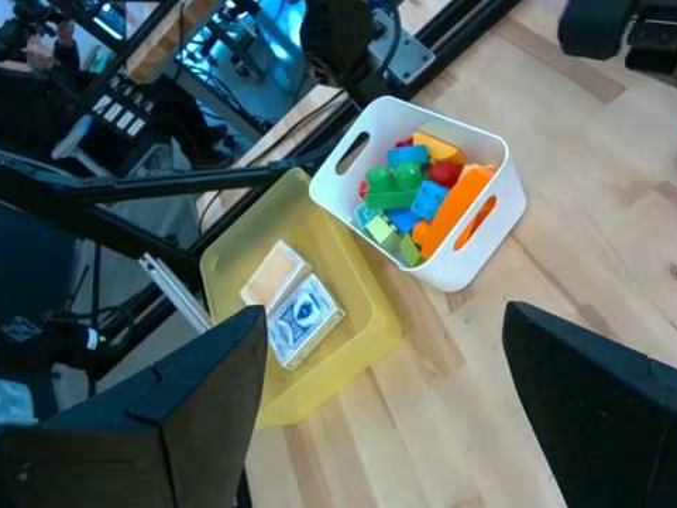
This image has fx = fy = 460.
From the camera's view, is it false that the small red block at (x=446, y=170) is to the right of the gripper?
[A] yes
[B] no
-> [B] no
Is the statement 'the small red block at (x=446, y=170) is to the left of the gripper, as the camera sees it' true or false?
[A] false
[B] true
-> [A] false
